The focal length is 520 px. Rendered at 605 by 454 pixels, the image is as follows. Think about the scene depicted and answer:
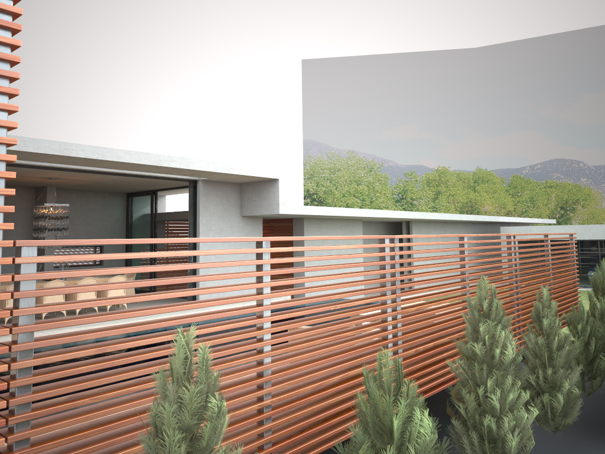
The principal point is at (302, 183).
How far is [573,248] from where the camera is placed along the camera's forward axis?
10788 millimetres

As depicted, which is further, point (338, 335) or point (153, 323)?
point (338, 335)

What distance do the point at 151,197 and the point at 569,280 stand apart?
38.7 feet

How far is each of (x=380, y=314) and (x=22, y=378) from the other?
3.36 m

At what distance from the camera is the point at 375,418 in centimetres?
359

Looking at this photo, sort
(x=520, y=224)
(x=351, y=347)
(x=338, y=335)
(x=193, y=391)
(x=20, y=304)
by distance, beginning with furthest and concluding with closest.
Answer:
(x=520, y=224) → (x=351, y=347) → (x=338, y=335) → (x=20, y=304) → (x=193, y=391)

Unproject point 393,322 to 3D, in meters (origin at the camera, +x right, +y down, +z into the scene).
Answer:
(0.91, 1.39, 5.22)

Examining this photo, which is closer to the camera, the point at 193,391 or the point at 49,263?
the point at 193,391

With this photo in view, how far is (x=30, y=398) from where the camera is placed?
2.60 meters

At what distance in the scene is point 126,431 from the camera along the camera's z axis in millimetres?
3042

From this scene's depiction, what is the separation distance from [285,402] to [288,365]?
0.28 m

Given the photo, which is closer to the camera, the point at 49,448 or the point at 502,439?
the point at 49,448

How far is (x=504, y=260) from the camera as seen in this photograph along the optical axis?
25286 millimetres

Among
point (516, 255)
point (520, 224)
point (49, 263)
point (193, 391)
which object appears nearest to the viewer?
point (193, 391)

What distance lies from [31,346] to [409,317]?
3822 mm

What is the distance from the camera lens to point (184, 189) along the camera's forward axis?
16322mm

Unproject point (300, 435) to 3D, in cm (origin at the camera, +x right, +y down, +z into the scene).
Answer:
(-2, 197, 407)

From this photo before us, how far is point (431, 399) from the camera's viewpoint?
30.5 ft

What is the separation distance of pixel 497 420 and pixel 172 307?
3374mm

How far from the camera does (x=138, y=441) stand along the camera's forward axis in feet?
10.2

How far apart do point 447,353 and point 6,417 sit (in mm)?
4788

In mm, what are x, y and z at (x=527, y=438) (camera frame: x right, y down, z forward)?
(2088, 2362, 4836)

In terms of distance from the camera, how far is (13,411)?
8.48 feet
